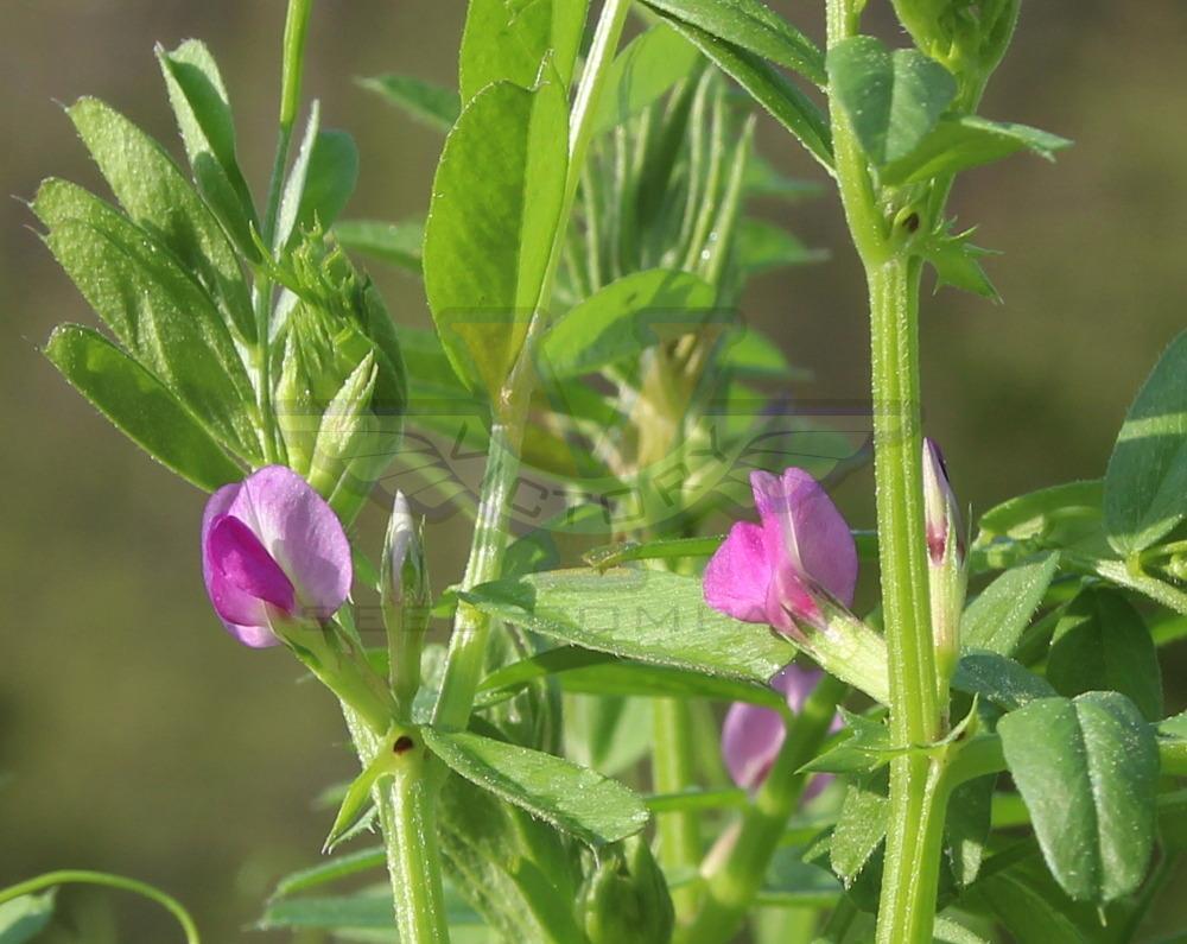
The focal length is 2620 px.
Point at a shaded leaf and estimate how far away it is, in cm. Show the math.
Position in the image: (1087, 790)
Edges: (1064, 699), (1113, 897)
Size in the image = sqrt((1113 - 1064)^2 + (897 - 699)^2) = 204 px
Actual size ≈ 1.1 cm
Distance = focal length * actual size / size in the image = 2620 * 1.1 / 204 = 14.1 cm
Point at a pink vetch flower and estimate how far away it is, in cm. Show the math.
Position in the image: (273, 556)
Edges: (266, 468), (278, 641)
Size in the image = sqrt((278 - 266)^2 + (641 - 468)^2) = 173 px
Actual size ≈ 1.1 cm
Distance = focal length * actual size / size in the image = 2620 * 1.1 / 173 = 16.7 cm
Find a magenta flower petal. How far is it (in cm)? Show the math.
Position in the image: (236, 629)
Edges: (210, 496), (252, 647)
Size in the image = sqrt((252 - 210)^2 + (647 - 496)^2) = 157 px
Actual size ≈ 1.0 cm
Distance = focal length * actual size / size in the image = 2620 * 1.0 / 157 = 16.7 cm
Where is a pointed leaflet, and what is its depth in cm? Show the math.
Position in the image: (636, 619)
Edges: (465, 593), (793, 654)
Size in the image = sqrt((793 - 465)^2 + (654 - 593)^2) = 334 px
Actual size ≈ 2.2 cm
Distance = focal length * actual size / size in the image = 2620 * 2.2 / 334 = 17.3 cm
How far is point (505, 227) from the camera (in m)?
0.176
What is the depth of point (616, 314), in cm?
21.3
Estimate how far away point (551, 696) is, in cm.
19.6
